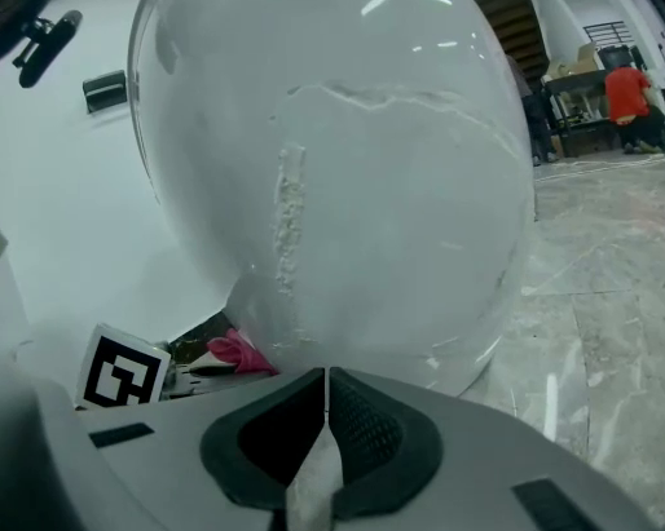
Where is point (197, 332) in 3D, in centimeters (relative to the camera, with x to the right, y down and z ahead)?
(-42.9, 21.0, 52.6)

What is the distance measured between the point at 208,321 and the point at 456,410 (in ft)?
2.275

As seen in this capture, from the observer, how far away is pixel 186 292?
524 millimetres

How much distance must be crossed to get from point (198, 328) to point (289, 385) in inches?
24.47

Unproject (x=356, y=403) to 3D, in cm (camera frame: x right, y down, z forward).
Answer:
(1.1, 6.3, 7.7)

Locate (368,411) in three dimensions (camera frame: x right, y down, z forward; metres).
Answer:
(0.015, 0.061, 0.069)

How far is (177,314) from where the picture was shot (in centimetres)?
49.6

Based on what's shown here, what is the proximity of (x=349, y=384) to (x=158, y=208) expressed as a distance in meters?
0.726

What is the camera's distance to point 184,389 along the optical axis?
12.3 centimetres

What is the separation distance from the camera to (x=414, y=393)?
0.072m

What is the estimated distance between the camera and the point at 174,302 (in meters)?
0.495

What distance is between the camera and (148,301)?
44.6cm

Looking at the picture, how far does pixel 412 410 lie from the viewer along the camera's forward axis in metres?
0.061

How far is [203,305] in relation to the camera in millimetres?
552

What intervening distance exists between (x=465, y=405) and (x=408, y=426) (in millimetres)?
29

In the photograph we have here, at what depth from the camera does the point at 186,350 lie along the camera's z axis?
493 mm
